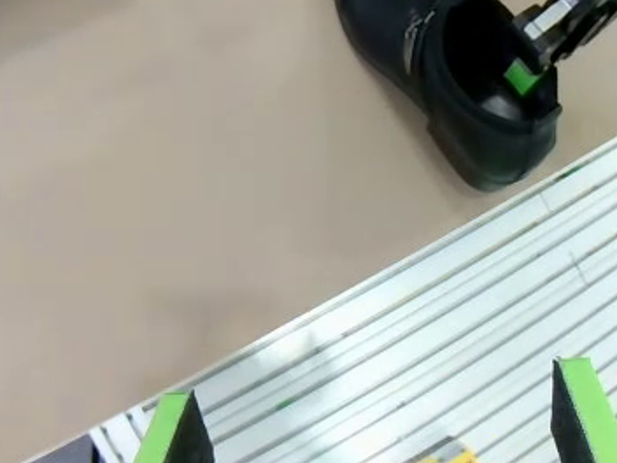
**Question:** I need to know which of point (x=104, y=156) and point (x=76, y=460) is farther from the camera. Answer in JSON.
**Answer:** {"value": "point (x=76, y=460)"}

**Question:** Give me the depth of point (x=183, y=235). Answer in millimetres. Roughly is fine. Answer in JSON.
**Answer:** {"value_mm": 474}

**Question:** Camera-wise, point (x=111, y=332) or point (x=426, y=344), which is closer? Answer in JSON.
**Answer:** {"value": "point (x=111, y=332)"}

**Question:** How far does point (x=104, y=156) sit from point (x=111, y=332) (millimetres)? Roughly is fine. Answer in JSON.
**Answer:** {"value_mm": 132}

